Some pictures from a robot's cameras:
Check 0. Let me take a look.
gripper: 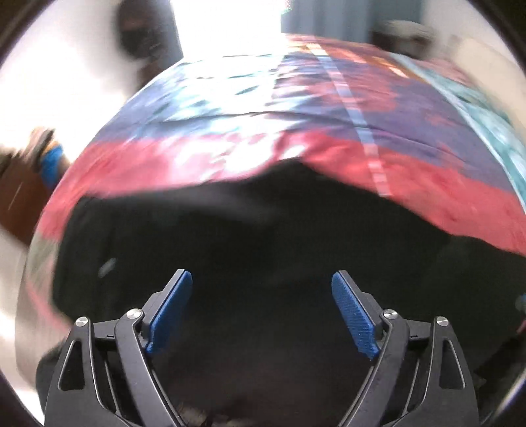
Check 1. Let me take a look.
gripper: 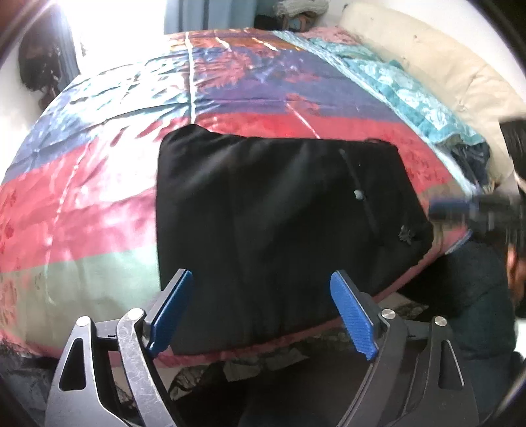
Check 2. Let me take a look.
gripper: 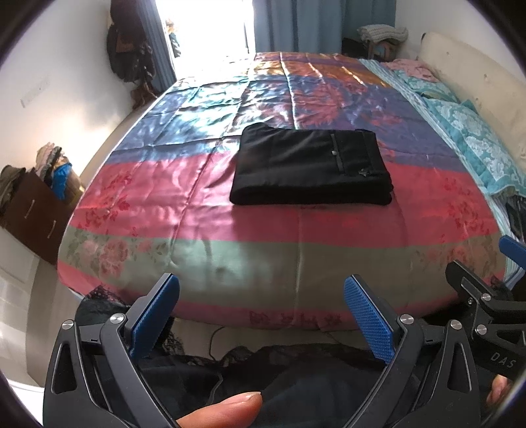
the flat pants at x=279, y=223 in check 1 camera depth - 19.9 cm
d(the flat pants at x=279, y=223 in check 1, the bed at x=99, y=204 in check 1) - 23.4 cm
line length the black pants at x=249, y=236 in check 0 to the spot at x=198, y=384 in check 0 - 15.0 cm
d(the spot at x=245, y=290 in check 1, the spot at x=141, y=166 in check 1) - 21.9 cm
